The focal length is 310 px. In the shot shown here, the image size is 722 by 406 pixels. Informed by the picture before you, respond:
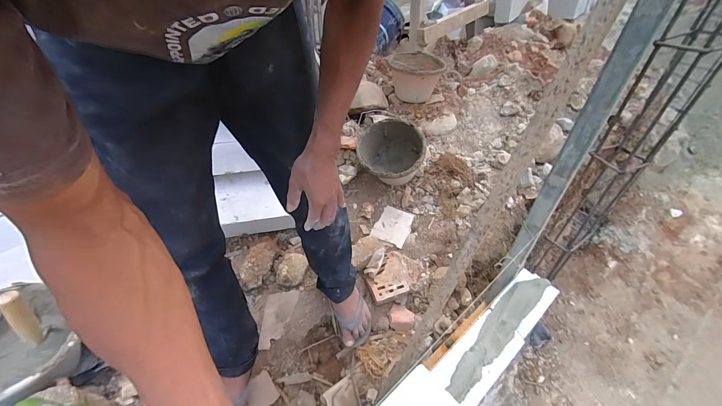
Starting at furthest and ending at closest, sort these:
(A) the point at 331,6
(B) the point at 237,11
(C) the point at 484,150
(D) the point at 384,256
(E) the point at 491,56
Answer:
(E) the point at 491,56, (C) the point at 484,150, (D) the point at 384,256, (A) the point at 331,6, (B) the point at 237,11

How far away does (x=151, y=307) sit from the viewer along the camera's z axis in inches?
11.45

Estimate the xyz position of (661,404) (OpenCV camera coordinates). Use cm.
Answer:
(127.4, 85.6, 133.2)

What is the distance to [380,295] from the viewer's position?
37.45 inches

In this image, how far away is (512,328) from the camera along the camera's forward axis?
0.721 metres

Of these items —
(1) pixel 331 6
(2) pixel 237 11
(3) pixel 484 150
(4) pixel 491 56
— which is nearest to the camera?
(2) pixel 237 11

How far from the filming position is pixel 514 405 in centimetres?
135.8

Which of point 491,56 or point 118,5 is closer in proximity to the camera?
point 118,5

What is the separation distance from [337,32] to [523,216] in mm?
1060

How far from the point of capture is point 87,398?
0.629 m

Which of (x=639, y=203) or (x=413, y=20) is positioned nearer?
(x=413, y=20)

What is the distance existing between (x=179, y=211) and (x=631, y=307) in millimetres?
2131

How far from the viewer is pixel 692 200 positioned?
199.6cm

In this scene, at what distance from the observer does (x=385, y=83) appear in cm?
144.4

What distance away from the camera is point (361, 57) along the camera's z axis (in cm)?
45.5

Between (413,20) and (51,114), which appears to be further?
(413,20)

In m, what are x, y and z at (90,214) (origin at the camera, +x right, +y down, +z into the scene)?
(-0.230, 0.010, 0.267)

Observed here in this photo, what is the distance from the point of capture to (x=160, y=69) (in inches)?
16.86

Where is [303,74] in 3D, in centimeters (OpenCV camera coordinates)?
(-9.4, -21.0, 51.5)

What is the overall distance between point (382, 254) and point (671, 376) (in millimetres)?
1494

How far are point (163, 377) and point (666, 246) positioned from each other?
252.9 cm

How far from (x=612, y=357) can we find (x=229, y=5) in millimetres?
2020

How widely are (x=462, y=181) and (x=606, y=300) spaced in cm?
121.9
